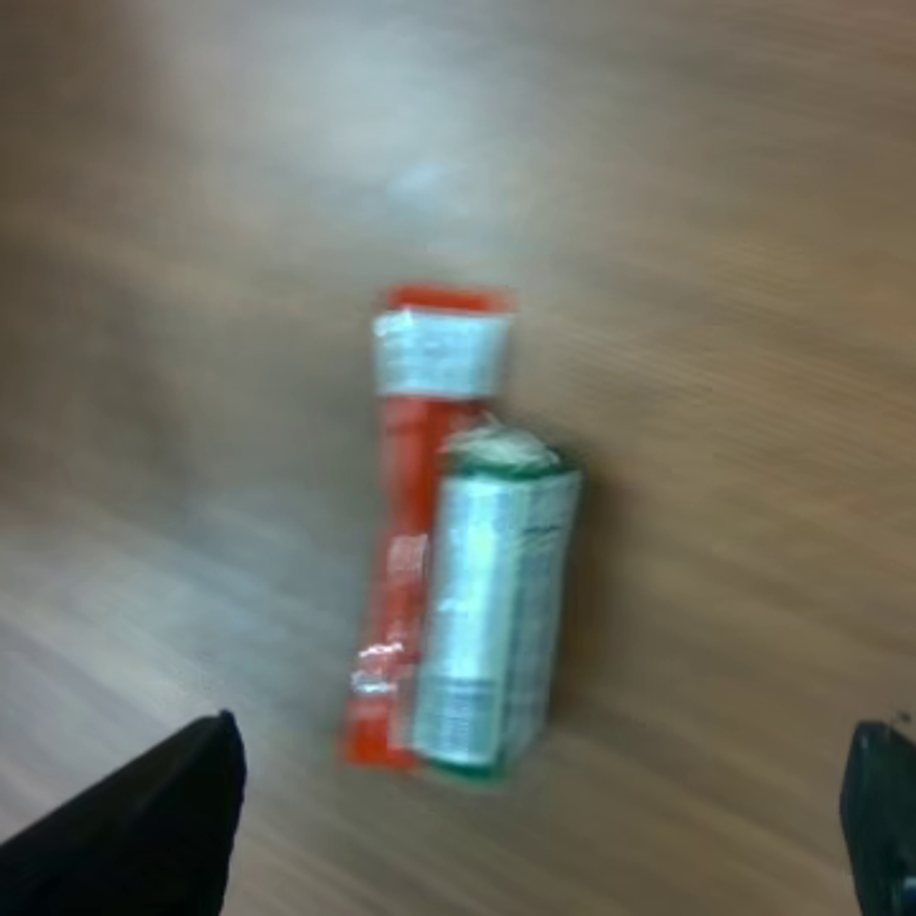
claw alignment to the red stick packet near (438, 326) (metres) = left: 0.033, up: 0.002
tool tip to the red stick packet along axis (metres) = 0.174
